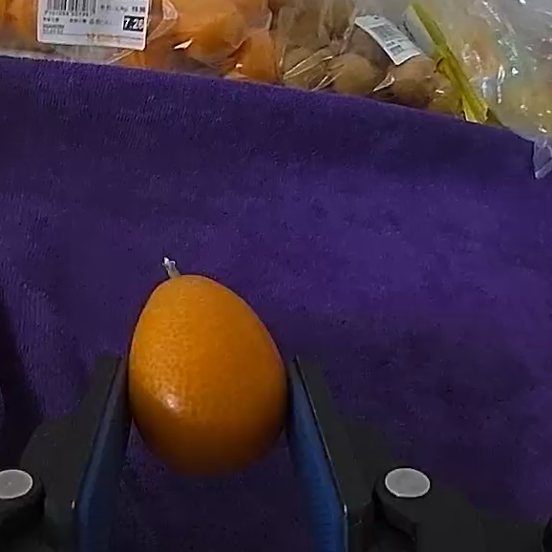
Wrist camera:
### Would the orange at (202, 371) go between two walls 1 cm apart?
no

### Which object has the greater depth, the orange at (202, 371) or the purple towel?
the purple towel

